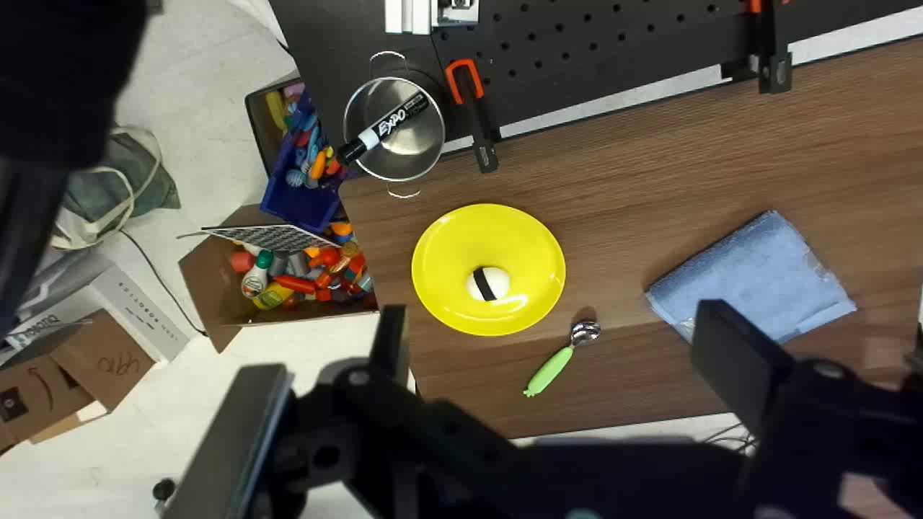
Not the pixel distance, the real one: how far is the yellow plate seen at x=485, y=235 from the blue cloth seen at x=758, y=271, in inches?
12.5 in

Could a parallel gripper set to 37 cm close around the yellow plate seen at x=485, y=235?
yes

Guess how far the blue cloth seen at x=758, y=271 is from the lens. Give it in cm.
61.0 cm

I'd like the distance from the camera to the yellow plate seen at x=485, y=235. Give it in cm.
64.3 cm

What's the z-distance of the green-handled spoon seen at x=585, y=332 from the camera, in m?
0.695 m

